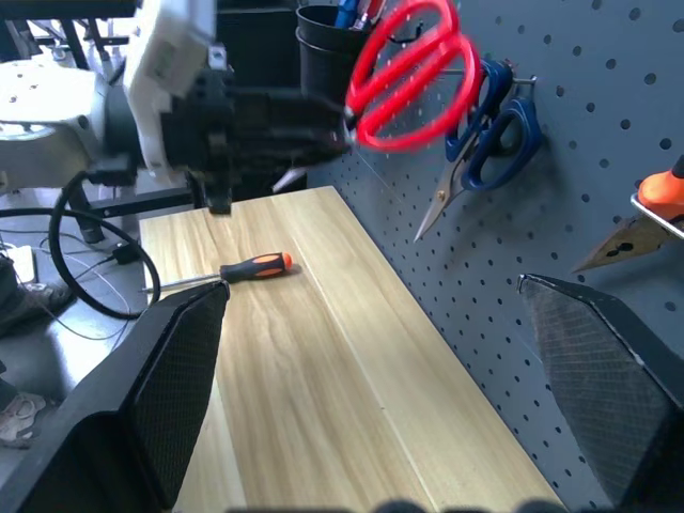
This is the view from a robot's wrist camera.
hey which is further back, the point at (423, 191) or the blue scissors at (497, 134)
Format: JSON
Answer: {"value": "point at (423, 191)"}
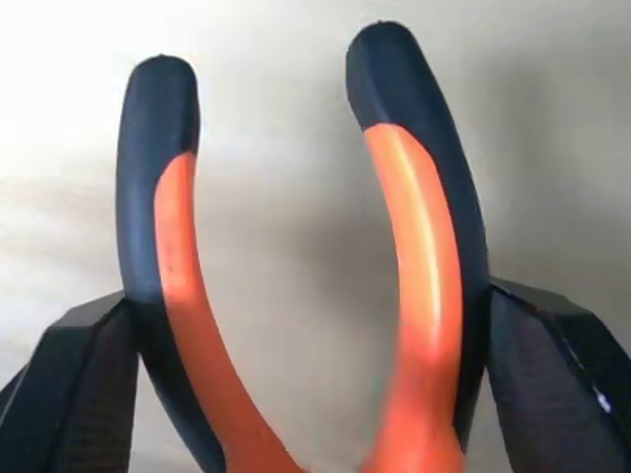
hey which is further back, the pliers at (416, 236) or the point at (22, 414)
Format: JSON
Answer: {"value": "pliers at (416, 236)"}
